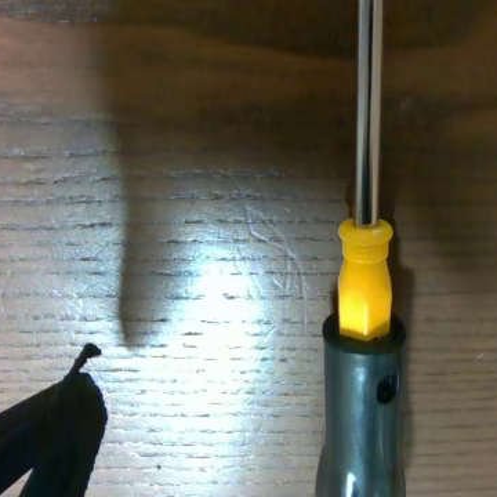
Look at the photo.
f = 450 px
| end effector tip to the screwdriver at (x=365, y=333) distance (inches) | 0.8 |
